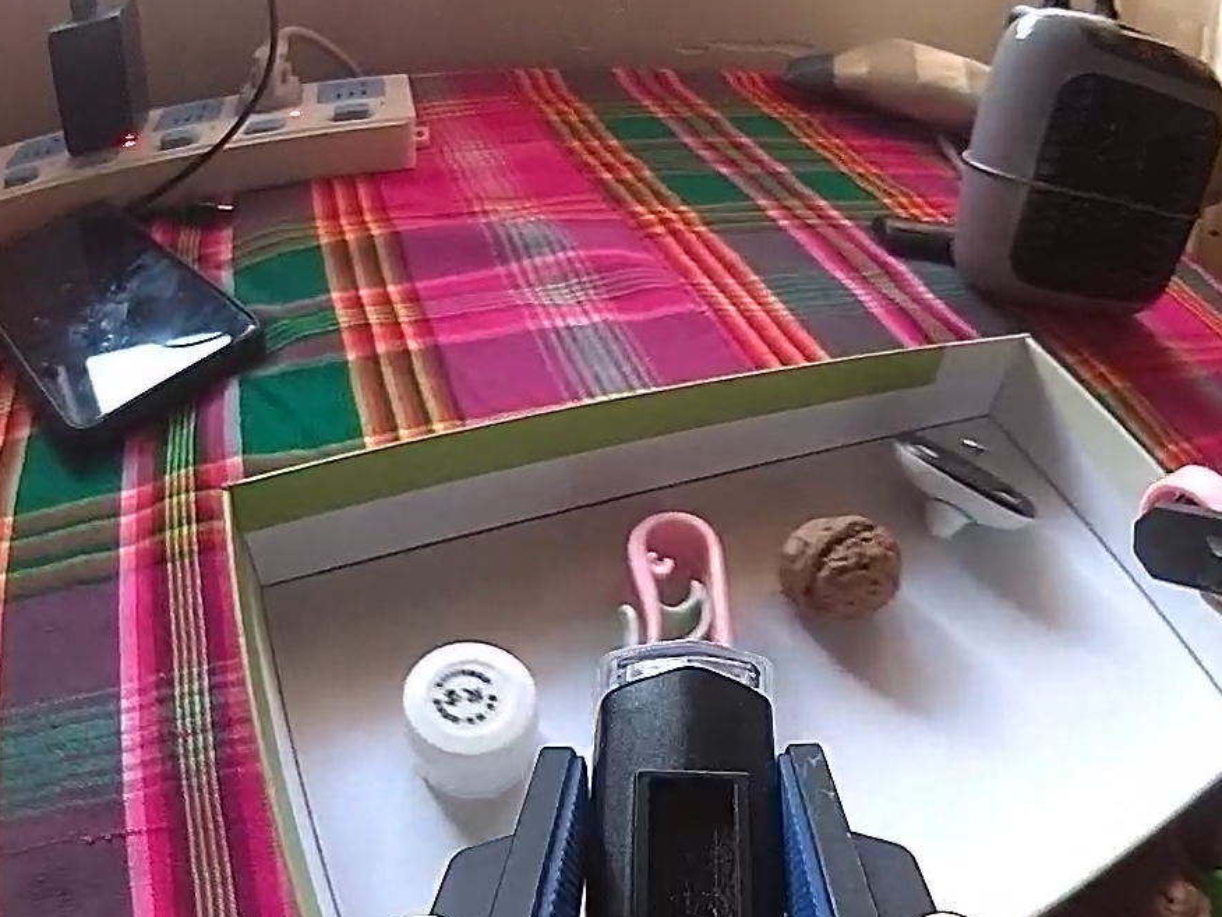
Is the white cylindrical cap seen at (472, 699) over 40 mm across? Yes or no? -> no
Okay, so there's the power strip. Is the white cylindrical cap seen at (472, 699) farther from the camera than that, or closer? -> closer
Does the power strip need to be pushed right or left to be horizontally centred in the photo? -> right
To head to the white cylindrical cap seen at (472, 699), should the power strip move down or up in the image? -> down
